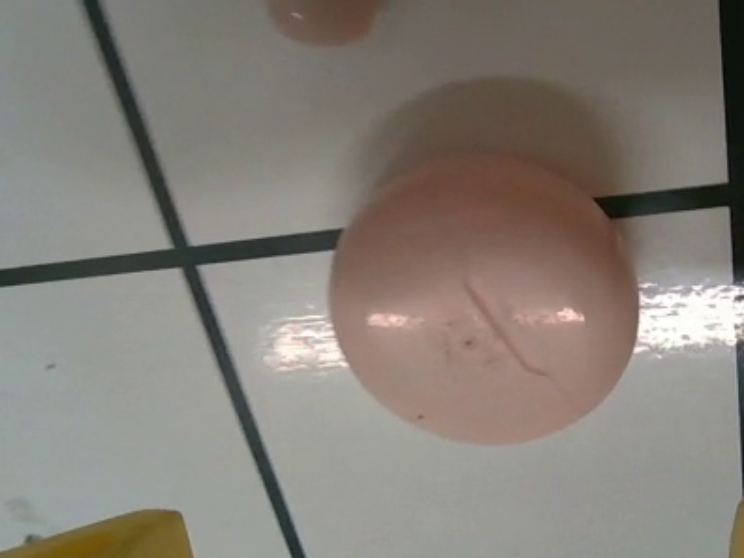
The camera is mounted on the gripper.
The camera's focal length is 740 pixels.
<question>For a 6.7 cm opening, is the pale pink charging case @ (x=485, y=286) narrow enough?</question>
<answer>Yes</answer>
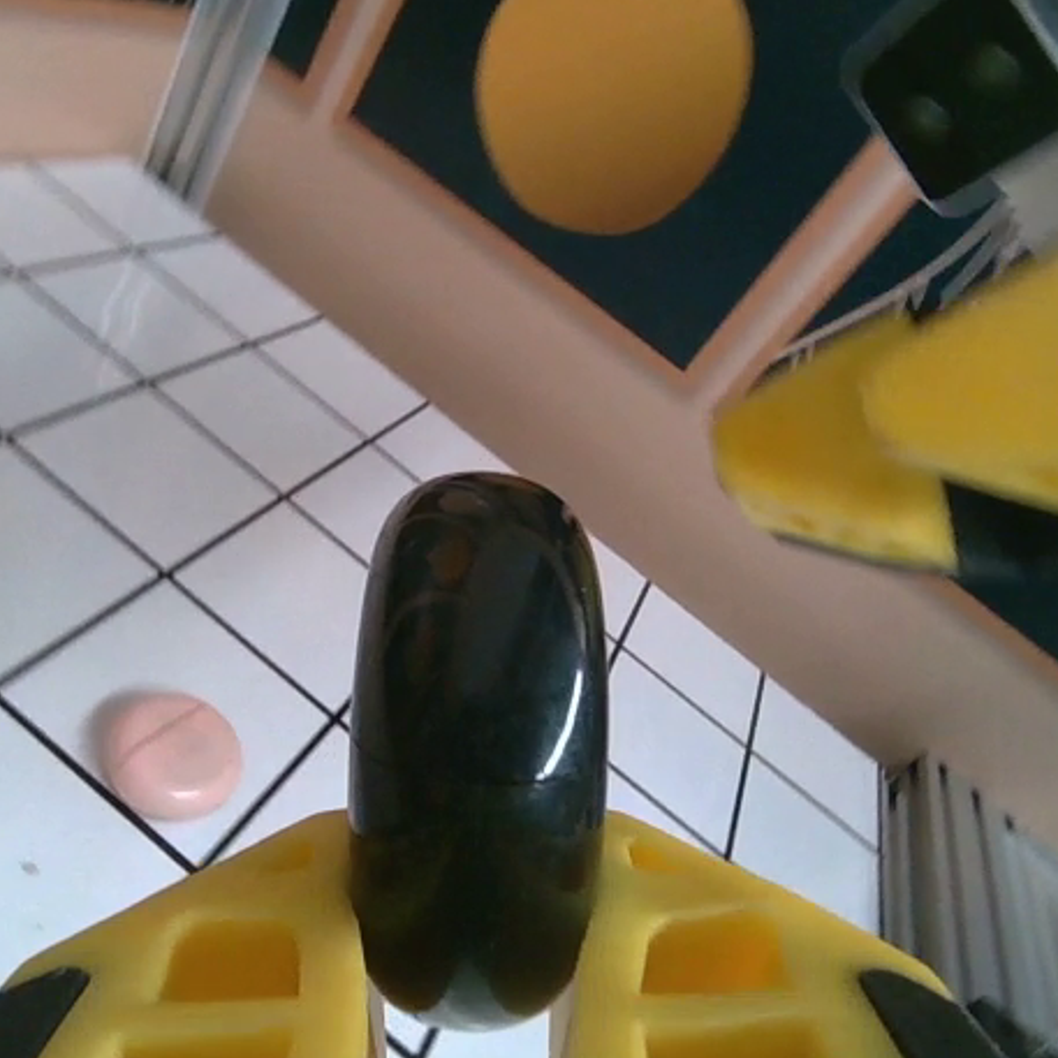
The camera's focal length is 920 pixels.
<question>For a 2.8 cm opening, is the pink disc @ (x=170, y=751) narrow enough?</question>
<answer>No</answer>
